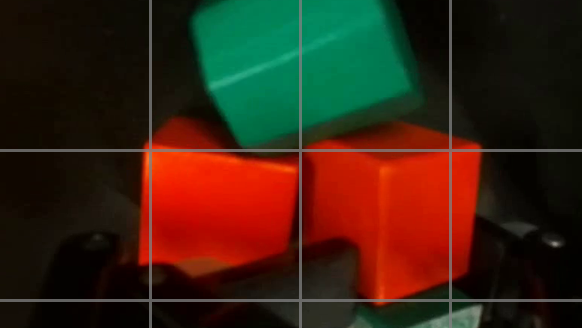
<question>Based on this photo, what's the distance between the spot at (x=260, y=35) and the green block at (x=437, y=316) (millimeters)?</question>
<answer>72</answer>
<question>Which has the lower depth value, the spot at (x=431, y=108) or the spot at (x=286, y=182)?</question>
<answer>spot at (x=286, y=182)</answer>
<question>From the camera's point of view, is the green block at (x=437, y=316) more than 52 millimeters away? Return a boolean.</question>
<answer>True</answer>
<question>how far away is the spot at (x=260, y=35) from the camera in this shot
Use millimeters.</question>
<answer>111</answer>
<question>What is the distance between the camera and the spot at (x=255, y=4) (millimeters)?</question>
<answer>113</answer>
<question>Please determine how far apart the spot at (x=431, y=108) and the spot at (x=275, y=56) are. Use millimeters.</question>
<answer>54</answer>
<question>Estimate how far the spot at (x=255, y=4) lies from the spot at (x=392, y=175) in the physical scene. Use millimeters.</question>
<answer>44</answer>
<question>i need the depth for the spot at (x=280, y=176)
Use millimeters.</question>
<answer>124</answer>
